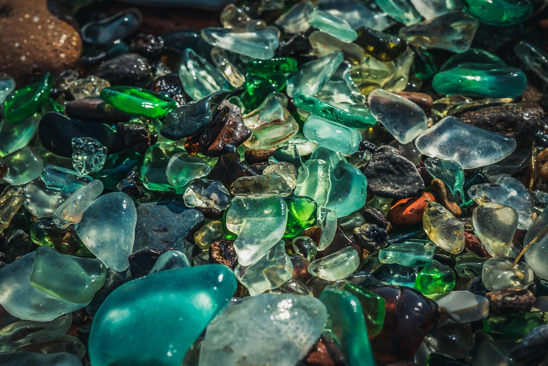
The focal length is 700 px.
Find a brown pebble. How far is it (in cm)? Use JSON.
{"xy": [409, 209], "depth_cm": 16.7}
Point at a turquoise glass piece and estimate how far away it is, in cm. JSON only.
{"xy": [481, 81], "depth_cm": 18.9}
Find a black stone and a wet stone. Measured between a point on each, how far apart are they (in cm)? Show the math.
Black stone: pixel (69, 129), depth ≈ 18.2 cm
Wet stone: pixel (166, 226), depth ≈ 16.4 cm
Offset across the image ≈ 3.7 cm
Depth offset = 18.2 - 16.4 = 1.8 cm
Straight-line distance = sqrt(offset across the image^2 + depth offset^2) = sqrt(3.7^2 + 1.8^2) = 4.1 cm
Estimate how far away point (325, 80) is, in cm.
19.0
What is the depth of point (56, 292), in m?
0.151
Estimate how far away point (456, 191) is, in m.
0.171
